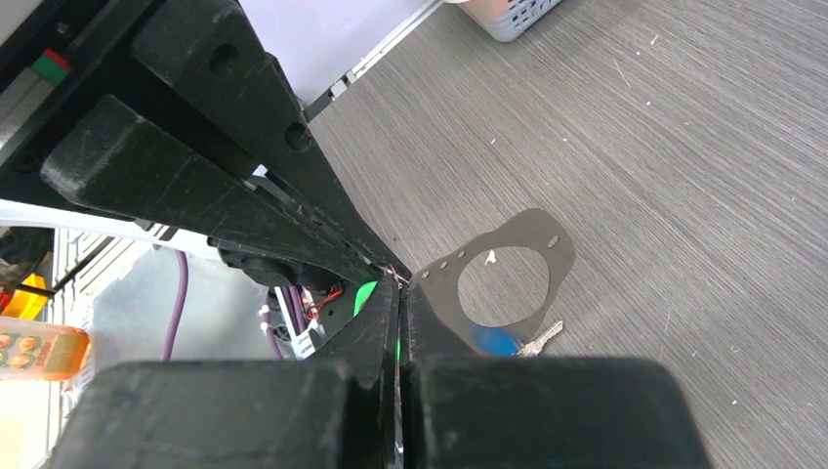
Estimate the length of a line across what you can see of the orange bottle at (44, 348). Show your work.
Real size ~ 7.6 cm
Edges: (43, 379), (45, 323)
Size in pixels = sqrt((45 - 43)**2 + (379 - 323)**2) = 56 px
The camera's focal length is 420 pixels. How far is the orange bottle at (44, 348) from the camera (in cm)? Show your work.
Distance from the camera = focal length * real size / size in pixels = 420 * 7.6 / 56 = 57.0 cm
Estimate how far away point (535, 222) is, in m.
0.37
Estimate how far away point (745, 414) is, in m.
0.27
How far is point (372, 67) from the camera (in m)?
0.55
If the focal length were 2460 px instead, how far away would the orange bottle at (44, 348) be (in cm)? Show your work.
Distance from the camera = focal length * real size / size in pixels = 2460 * 7.6 / 56 = 333.9 cm
